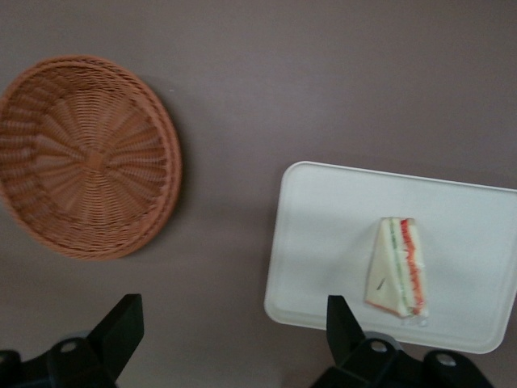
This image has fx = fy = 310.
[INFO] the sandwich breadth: 0.08 m
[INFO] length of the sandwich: 0.14 m
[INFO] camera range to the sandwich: 0.43 m
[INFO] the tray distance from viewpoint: 0.49 m
